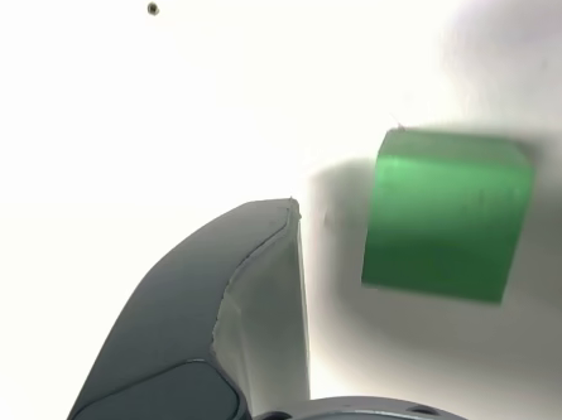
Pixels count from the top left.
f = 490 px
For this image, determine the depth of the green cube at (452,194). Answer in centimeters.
13.0

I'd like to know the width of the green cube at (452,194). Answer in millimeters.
39

